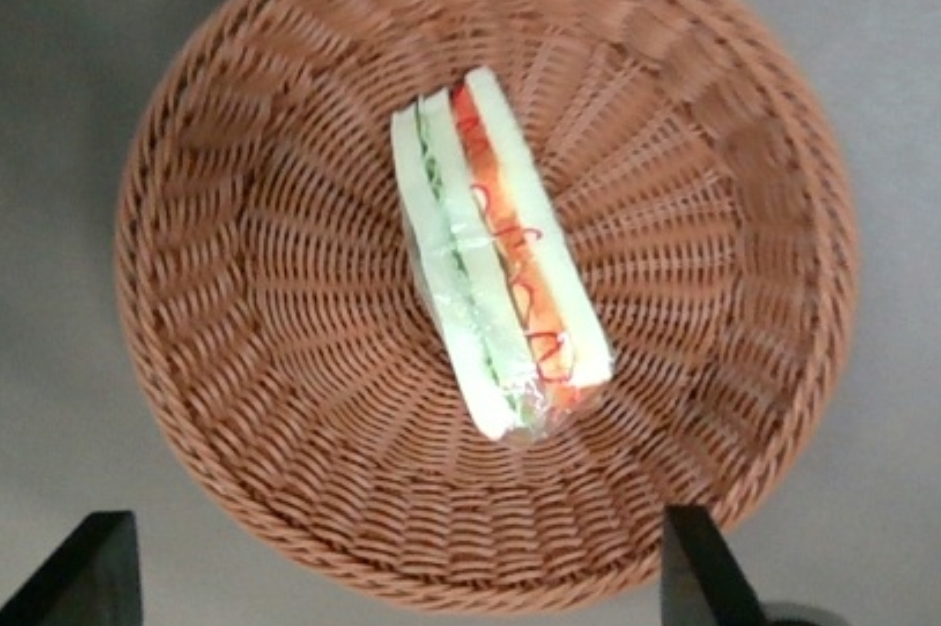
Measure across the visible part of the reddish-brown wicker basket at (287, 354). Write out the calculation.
True size ≈ 28.7 cm
Edge pixels: (116, 257), (854, 257)
Size in the image = 854 − 116 = 738 px
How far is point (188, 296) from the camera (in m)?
0.375
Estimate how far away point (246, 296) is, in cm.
40.3
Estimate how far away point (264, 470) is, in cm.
38.9
